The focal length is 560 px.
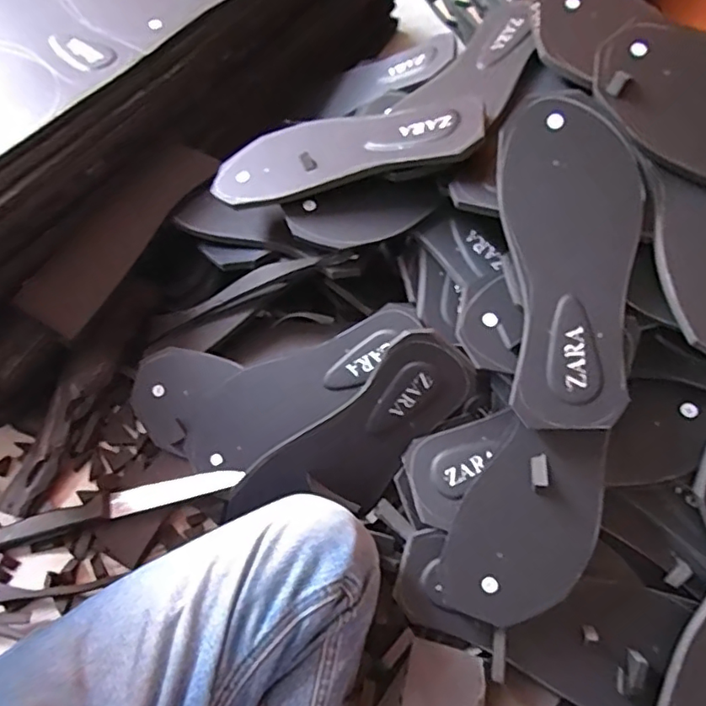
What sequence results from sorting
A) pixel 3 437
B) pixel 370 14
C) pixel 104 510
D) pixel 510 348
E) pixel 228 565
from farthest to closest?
pixel 370 14, pixel 3 437, pixel 104 510, pixel 510 348, pixel 228 565

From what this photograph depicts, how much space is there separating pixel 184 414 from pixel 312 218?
22.4 centimetres

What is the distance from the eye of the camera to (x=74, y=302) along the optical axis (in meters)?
0.536

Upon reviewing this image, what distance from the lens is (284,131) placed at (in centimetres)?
55.4

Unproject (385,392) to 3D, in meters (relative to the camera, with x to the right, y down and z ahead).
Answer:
(0.027, 0.033, 0.473)

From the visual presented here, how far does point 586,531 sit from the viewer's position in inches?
16.75

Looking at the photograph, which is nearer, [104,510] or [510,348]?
[510,348]

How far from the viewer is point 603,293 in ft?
1.383

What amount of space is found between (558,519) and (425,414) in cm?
13.0

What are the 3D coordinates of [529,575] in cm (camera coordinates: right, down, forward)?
(13.5, 17.0, 43.2)

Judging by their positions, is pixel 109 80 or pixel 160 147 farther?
pixel 160 147

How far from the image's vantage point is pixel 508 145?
439mm

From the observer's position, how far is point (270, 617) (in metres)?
0.390

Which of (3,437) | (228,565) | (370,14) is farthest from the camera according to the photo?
(370,14)

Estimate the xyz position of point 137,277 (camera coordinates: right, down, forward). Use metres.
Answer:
(-0.231, -0.081, 0.606)

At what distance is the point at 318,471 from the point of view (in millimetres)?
500

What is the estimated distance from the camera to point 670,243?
0.415 metres

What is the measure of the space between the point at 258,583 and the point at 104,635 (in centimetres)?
11.1

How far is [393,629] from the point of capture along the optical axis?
0.462 meters

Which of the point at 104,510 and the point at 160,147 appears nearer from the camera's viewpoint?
the point at 104,510

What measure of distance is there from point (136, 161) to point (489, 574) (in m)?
0.516

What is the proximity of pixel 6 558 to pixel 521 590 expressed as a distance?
458 millimetres

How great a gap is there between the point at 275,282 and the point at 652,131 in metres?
0.341
